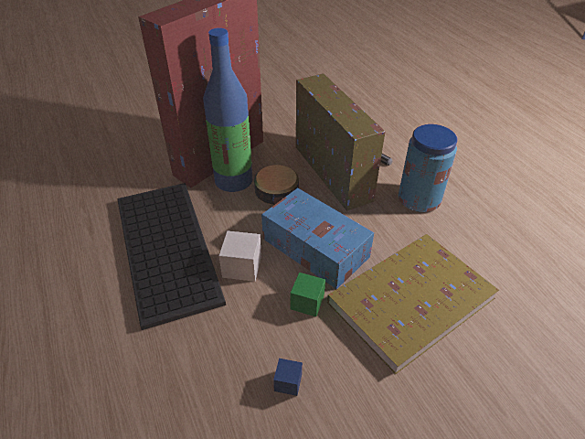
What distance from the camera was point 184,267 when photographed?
0.80 m

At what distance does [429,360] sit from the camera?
0.69 metres

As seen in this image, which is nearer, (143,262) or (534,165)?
(143,262)

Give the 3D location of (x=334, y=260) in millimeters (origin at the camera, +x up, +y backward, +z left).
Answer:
(-62, -745, -63)

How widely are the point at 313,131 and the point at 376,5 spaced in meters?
0.90

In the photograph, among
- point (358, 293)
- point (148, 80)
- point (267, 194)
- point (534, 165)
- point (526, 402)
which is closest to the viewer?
point (526, 402)

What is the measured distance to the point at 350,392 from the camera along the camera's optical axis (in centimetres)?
65.8

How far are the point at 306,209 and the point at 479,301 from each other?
0.31 metres

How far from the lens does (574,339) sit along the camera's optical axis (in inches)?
28.27

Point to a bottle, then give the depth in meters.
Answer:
[227,119], 0.834 meters

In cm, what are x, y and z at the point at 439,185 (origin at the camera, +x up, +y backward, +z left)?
(6.0, -86.1, -25.8)

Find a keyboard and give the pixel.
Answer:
(167, 256)

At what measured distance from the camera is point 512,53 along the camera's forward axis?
1.37 metres

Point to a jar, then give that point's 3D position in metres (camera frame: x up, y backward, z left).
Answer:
(427,167), at (0.088, -0.833, -0.229)

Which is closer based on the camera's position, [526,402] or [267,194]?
[526,402]

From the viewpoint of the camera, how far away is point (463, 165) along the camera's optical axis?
101.2cm

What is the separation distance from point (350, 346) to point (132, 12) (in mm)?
1364

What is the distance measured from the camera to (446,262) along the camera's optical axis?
0.79 meters

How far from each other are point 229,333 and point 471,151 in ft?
2.15

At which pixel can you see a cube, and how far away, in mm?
(307, 294), 722 mm

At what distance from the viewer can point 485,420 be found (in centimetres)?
63.3
